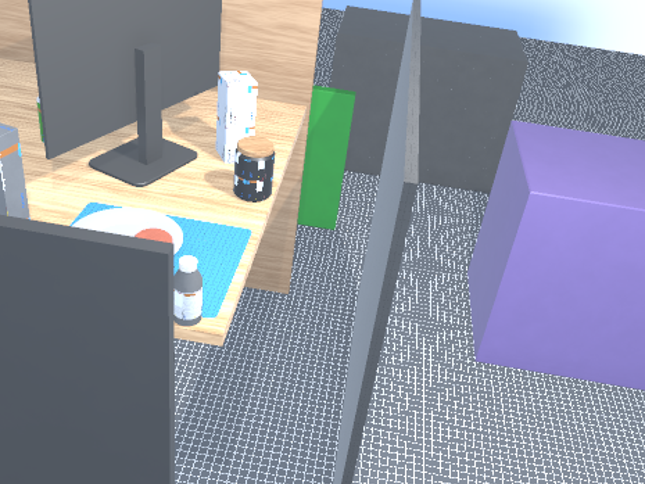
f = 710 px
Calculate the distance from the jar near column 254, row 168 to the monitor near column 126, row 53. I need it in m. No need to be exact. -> approximately 0.4 metres
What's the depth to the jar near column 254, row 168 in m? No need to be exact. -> approximately 1.5 metres
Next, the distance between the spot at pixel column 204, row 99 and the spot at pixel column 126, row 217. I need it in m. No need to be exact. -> approximately 0.7 metres
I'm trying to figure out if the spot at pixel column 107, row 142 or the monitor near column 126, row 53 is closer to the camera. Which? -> the monitor near column 126, row 53
